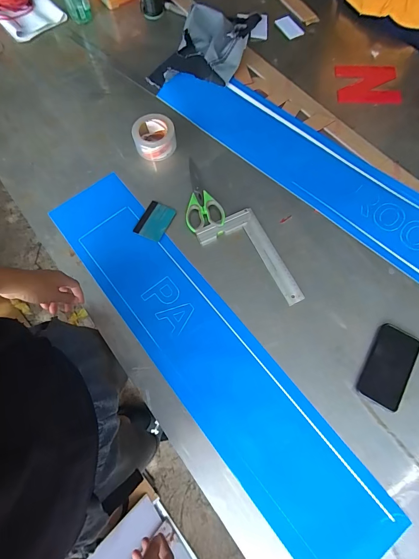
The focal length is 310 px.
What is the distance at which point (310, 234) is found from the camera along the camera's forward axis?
2.465 ft

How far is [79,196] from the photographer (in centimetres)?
78.9

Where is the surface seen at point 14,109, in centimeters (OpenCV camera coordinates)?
(-55.9, -48.8, 89.0)

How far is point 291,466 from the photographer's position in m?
0.581

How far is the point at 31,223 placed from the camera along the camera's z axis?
0.773 meters

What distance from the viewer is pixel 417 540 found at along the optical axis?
535mm

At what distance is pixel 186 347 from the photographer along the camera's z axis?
2.171 feet

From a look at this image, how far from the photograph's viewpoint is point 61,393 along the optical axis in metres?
0.366

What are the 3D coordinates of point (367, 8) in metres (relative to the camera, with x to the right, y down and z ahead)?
(0.495, -0.850, 0.974)

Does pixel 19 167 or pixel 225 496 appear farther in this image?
pixel 19 167

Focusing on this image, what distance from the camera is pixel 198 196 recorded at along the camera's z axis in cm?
77.9

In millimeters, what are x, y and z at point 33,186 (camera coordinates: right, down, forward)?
(-462, -244, 814)

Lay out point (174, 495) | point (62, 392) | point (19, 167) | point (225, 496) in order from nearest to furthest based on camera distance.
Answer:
point (62, 392)
point (225, 496)
point (19, 167)
point (174, 495)

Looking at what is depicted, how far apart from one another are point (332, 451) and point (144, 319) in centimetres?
45.0

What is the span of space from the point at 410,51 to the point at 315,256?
87.1 cm

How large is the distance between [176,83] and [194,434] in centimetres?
93.0

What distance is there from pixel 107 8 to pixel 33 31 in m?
0.264

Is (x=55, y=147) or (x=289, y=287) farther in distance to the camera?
(x=55, y=147)

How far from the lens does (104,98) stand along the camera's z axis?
870 mm

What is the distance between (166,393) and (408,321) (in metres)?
0.534

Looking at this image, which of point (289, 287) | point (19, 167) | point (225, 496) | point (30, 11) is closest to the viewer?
point (225, 496)

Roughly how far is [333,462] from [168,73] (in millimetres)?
1048

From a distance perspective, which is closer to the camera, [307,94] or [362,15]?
[307,94]
